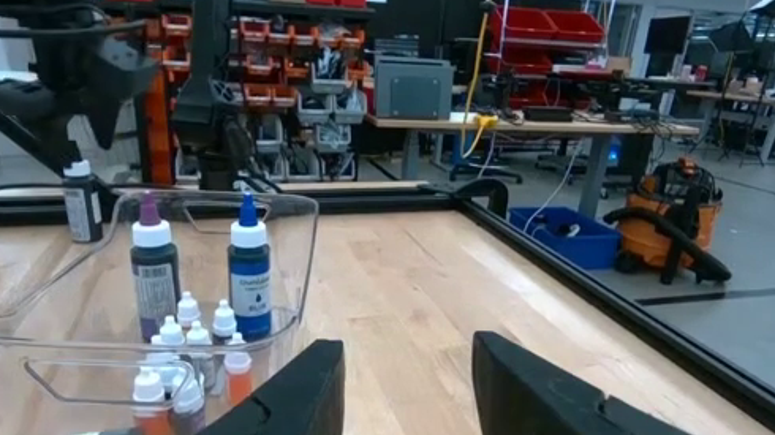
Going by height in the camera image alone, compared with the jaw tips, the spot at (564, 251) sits higher.
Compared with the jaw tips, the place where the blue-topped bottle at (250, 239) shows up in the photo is higher.
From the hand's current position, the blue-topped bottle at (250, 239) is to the left.
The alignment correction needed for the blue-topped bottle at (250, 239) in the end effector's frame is 0.082 m to the left and 0.046 m down.
